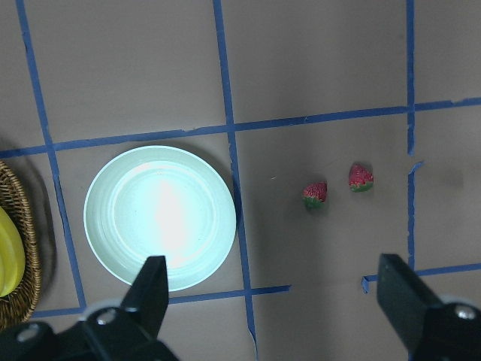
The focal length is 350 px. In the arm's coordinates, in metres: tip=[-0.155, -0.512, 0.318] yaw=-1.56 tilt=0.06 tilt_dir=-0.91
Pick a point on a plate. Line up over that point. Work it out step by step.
Plate: pixel (158, 201)
Spot straight below the gripper: (250, 167)
Gap right in the image ≈ -0.123 m
Gap up in the image ≈ -0.042 m
Image right, in the arm's axes = (cos(yaw), sin(yaw)) = (cos(-1.56), sin(-1.56)) = (0.011, -1.000)
Image up, in the arm's axes = (-sin(yaw), cos(yaw)) = (1.000, 0.011)
Move = gap right × image right + gap up × image up = -0.123 × (0.011, -1.000) + (-0.042) × (1.000, 0.011) = (-0.043, 0.123) m
Target = tip + move = (-0.155, -0.512) + (-0.043, 0.123) = (-0.198, -0.389) m
Length of the move = √((-0.043)² + 0.123²) = 0.130 m
Already lined up (within 0.02 m)? 0.130 ≥ 0.02, so no
